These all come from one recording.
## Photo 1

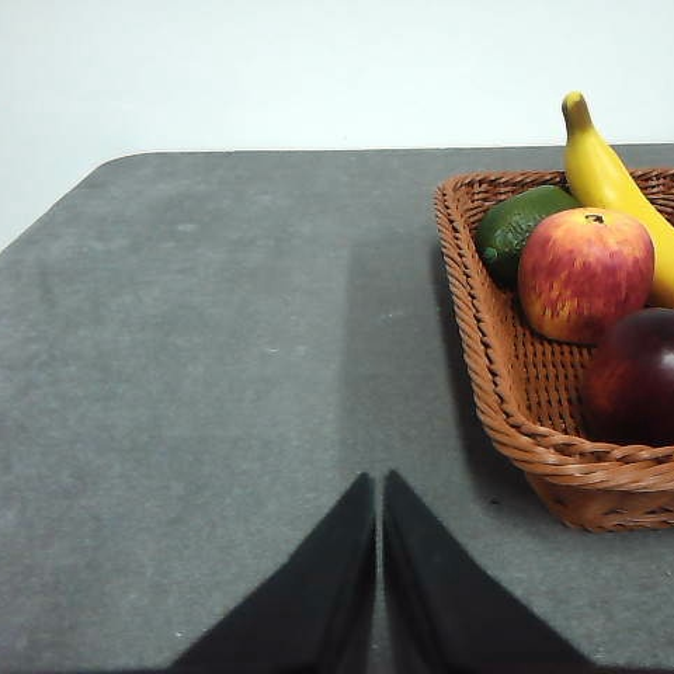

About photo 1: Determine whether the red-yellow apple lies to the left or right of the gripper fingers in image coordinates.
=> right
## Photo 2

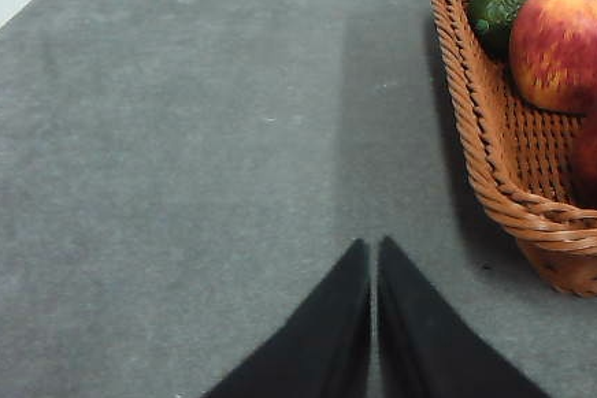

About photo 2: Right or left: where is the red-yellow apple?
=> right
